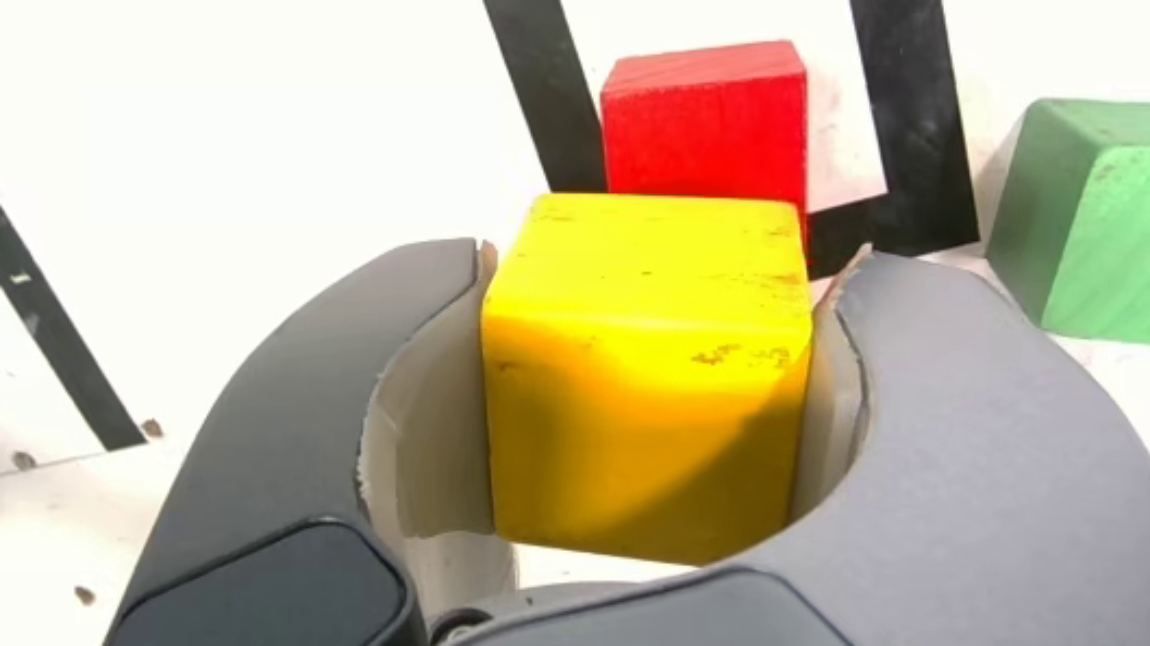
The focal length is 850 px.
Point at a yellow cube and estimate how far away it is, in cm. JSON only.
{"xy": [646, 327], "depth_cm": 9.8}
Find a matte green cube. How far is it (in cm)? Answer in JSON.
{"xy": [1092, 246], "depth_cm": 16.1}
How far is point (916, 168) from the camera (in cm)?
19.9
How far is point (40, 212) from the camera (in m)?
0.264
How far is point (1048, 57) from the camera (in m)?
0.183
